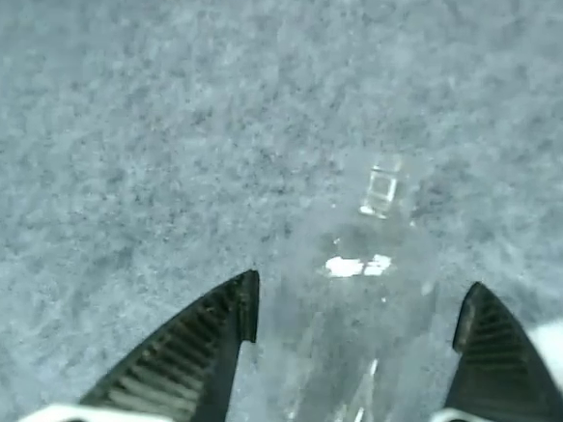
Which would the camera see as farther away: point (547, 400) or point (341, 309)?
Point (341, 309)

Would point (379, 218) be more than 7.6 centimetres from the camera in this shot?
Yes

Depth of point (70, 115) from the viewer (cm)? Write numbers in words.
Fifteen centimetres

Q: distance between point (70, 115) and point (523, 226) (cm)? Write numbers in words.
Fifteen centimetres

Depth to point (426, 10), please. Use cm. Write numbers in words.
Twelve centimetres

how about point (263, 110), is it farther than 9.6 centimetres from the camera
Yes

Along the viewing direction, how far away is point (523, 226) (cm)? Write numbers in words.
Twelve centimetres

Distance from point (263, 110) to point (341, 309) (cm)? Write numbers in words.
Seven centimetres

